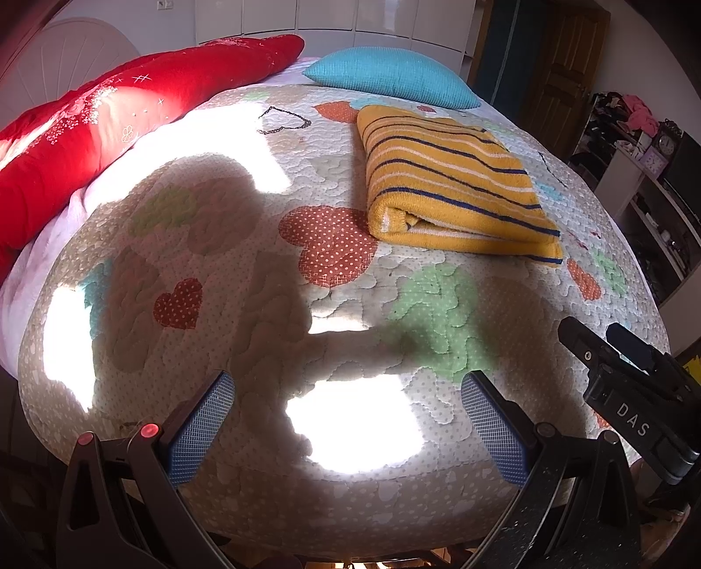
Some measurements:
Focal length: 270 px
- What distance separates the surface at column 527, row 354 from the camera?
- 16.8 centimetres
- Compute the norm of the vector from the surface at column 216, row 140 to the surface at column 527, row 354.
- 46.5 centimetres
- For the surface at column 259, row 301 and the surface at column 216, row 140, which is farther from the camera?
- the surface at column 216, row 140
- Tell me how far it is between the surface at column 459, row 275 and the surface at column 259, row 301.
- 15.2 centimetres
